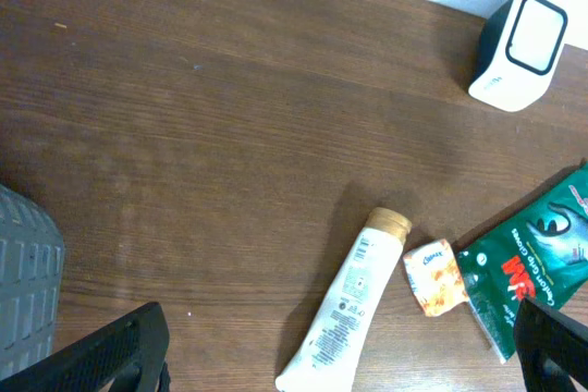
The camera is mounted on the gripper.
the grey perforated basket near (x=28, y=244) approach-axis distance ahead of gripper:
116 mm
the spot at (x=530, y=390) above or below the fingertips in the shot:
Below
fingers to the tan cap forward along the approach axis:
251 mm
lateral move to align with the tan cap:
Right by 47 mm
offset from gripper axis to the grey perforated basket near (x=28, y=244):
Left by 199 mm, down by 53 mm
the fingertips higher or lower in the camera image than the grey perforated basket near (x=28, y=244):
Lower
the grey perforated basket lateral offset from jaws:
Left by 199 mm
